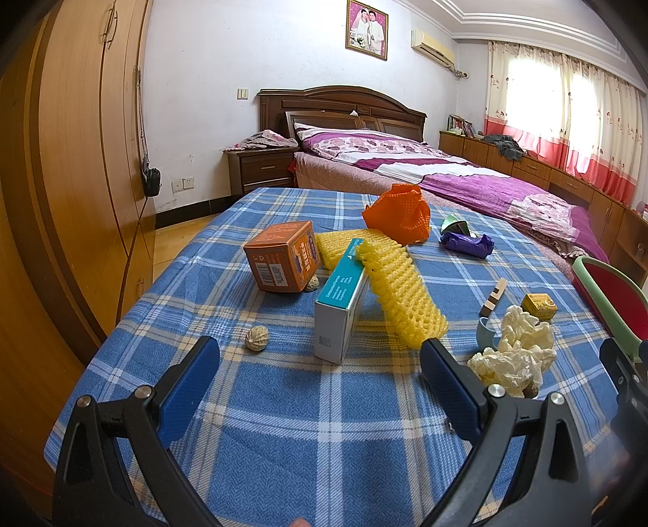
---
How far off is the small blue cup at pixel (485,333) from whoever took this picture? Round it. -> That's 6 inches.
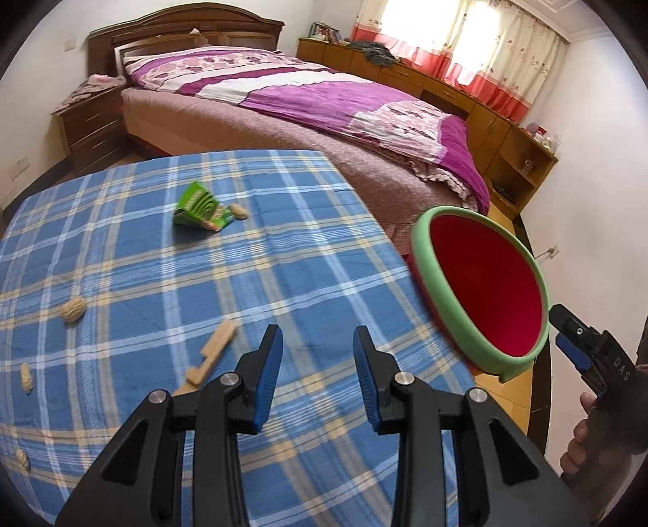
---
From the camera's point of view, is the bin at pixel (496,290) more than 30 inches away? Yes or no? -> no
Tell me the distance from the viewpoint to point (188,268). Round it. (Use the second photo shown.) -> Estimated at 8 inches.
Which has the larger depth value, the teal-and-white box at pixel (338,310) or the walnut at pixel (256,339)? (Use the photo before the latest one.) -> The more distant is the walnut.
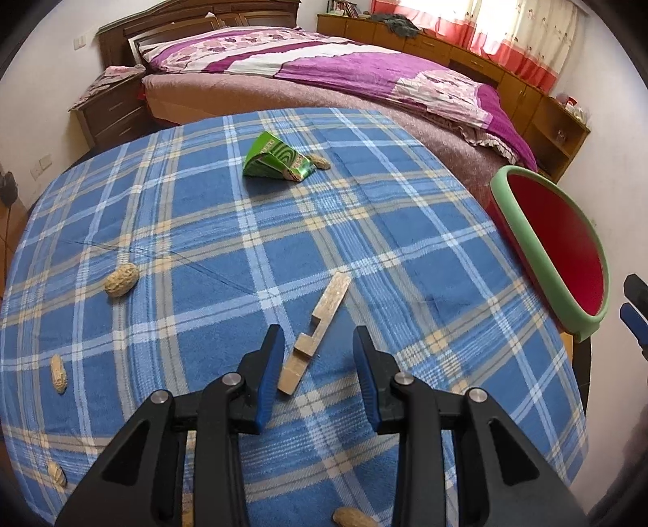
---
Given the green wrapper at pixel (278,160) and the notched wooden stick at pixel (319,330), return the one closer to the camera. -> The notched wooden stick, I think.
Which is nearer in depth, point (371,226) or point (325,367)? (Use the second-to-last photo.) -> Point (325,367) is nearer the lens.
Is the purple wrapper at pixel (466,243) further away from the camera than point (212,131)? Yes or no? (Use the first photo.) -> no
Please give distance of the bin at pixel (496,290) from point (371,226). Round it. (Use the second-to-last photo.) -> Straight line: 11 inches.
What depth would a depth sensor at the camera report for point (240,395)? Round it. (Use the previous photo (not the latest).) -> Roughly 3 inches from the viewpoint.
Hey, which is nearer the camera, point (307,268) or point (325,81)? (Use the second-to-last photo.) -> Point (307,268) is nearer the lens.
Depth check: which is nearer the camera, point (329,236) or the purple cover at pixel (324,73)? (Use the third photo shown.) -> Point (329,236), by the look of it.
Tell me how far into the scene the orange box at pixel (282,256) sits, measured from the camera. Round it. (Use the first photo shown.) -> Looks like 7 inches.
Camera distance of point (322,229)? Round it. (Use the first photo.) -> Its depth is about 13 inches.
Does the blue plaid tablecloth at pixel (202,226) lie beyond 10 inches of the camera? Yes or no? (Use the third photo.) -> no
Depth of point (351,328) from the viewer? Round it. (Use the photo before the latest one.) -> Around 8 inches.
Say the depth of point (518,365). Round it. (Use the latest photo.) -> That's 5 inches.
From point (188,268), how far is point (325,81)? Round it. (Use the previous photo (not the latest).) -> That's roughly 59 inches.
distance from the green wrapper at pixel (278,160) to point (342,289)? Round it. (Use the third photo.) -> About 5 inches apart.
